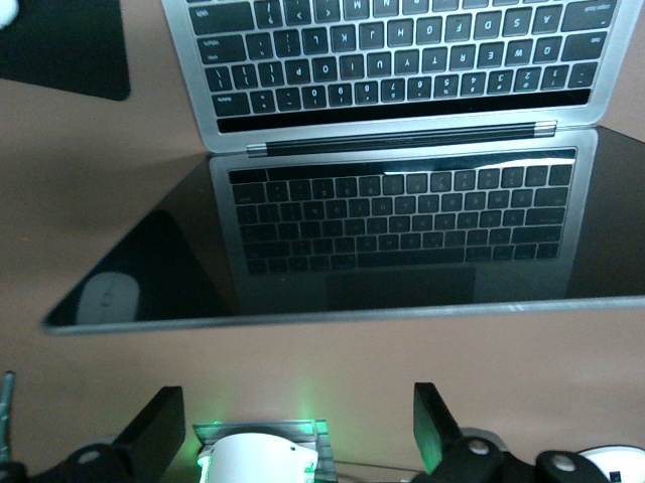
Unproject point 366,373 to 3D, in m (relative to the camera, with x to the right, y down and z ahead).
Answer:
(0.051, 0.161, 0.489)

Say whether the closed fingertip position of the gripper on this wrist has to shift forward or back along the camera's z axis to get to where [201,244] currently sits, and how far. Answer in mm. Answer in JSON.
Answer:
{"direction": "forward", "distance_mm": 43}

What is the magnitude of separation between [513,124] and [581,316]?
0.25m

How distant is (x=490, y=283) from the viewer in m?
0.16

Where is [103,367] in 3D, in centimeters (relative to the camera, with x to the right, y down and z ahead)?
(-28.4, 15.6, 49.4)

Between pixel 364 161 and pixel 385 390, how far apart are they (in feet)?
1.13

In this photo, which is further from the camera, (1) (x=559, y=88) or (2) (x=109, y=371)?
(2) (x=109, y=371)

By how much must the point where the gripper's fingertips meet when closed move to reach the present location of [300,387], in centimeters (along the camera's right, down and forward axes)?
(-2.2, 12.4, 34.6)

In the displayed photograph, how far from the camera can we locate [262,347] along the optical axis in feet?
1.52

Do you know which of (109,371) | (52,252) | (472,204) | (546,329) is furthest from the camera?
(109,371)

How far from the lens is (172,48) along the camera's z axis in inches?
10.67

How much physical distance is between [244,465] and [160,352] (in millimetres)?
209

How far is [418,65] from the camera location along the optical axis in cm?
26.8

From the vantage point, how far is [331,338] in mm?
451

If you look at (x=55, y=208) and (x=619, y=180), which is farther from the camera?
(x=55, y=208)

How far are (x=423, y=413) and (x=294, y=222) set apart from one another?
124mm

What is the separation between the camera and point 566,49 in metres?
0.26

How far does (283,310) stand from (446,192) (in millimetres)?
129

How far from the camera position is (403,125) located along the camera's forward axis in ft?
0.96

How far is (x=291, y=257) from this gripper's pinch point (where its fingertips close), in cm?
6.4

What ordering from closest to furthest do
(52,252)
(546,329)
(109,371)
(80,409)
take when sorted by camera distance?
(52,252), (546,329), (109,371), (80,409)

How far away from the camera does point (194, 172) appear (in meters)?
0.30

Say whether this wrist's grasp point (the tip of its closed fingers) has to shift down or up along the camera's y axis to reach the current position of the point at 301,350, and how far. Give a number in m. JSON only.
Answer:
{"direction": "down", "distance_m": 0.063}

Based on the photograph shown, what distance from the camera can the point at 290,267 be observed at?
0.611 ft

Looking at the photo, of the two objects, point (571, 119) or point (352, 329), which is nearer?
point (571, 119)

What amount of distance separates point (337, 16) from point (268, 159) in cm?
10.8

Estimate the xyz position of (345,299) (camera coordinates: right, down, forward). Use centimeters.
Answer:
(0.8, 2.2, 16.3)
